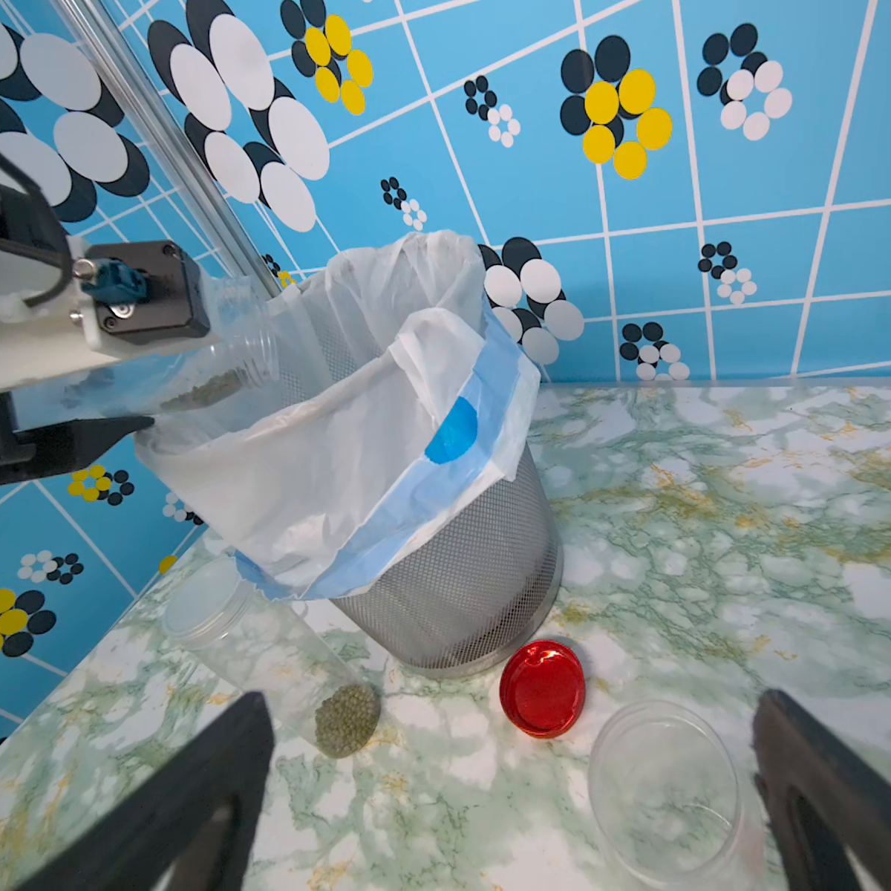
1. how far ahead of the gripper tips is the red lid @ (x=543, y=679) along its axis
I need it in cm. Answer in JSON.
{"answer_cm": 20}
2. how far ahead of the gripper tips is the jar @ (x=241, y=632) along its axis
I need it in cm. Answer in JSON.
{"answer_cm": 17}
3. how far ahead of the gripper tips is the white bag @ (x=325, y=468) along its axis
I need it in cm. Answer in JSON.
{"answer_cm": 15}
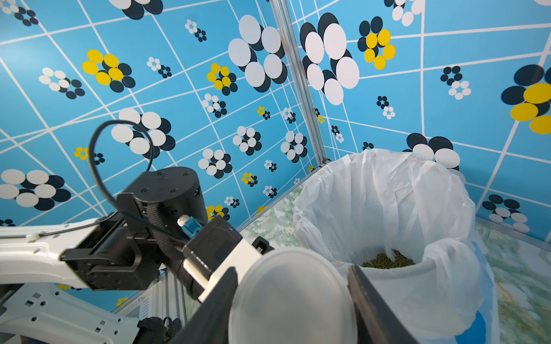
4. how far ahead of the gripper tips is the white bag @ (x=383, y=199) along its axis
I need it in cm. Answer in JSON.
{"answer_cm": 27}
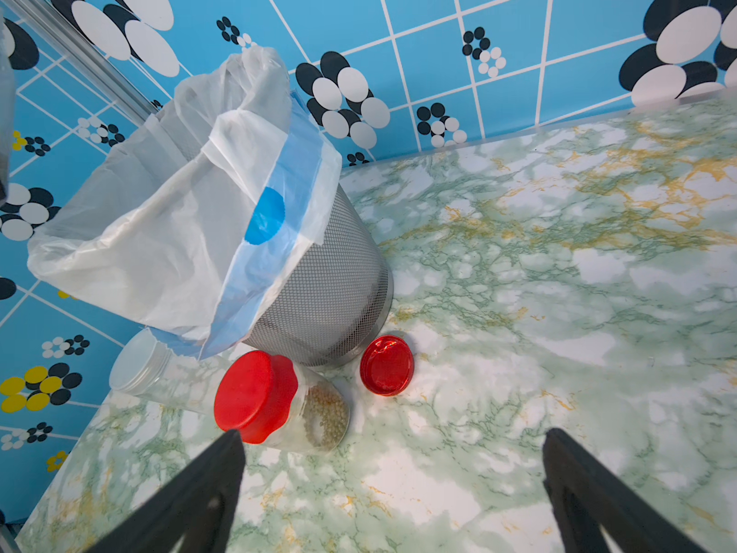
5. how far ahead of the gripper tips is the white bag @ (x=157, y=246) along its axis
I need it in cm. Answer in JSON.
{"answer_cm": 11}
